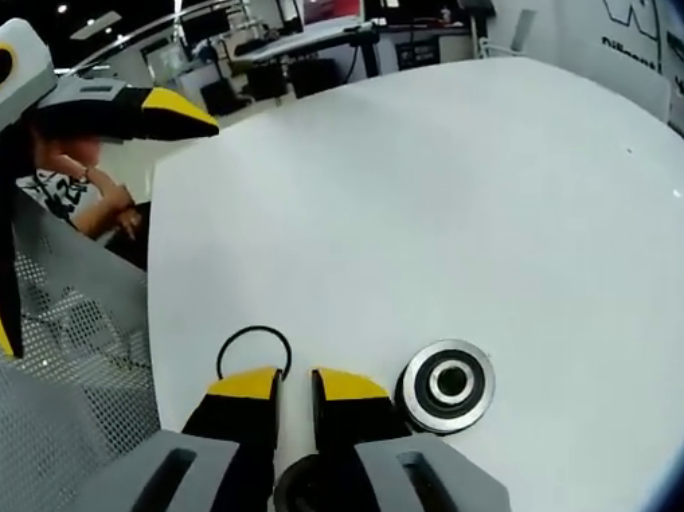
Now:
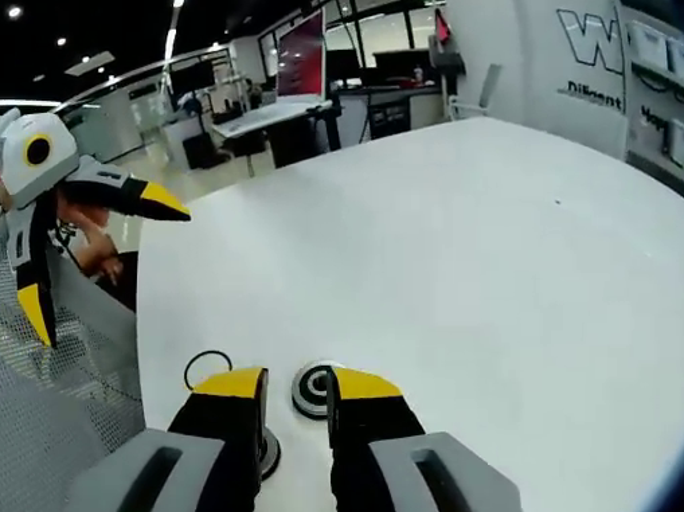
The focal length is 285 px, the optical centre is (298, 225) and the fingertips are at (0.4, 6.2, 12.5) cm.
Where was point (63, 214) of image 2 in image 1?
[44, 160]
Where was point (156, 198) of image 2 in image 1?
[164, 105]
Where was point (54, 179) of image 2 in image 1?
[21, 106]
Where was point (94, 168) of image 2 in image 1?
[77, 85]
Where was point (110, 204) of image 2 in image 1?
[101, 131]
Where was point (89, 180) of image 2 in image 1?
[69, 101]
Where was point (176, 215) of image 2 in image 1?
[196, 128]
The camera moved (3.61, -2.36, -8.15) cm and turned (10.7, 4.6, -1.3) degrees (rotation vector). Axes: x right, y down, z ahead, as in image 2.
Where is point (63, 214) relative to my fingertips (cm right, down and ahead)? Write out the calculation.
Match in image 1: (44, 160)
Lens distortion: too large to triangulate
Depth by eye: about 21.2 cm
Right of the camera: about -23.2 cm
Down from the camera: about -1.1 cm
From the fingertips = (right, down, depth) - fingertips = (-23.2, -1.1, 21.2) - (0.4, 6.2, 12.5) = (-23.6, -7.3, 8.7) cm
Between the fingers? no
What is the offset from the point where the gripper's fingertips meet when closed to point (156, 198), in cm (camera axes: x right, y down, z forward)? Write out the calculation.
Match in image 1: (164, 105)
Lens distortion: too large to triangulate
Depth by eye: about 21.5 cm
Right of the camera: about -11.8 cm
Down from the camera: about -2.2 cm
From the fingertips = (right, down, depth) - fingertips = (-11.8, -2.2, 21.5) - (0.4, 6.2, 12.5) = (-12.2, -8.4, 9.0) cm
Between the fingers? no
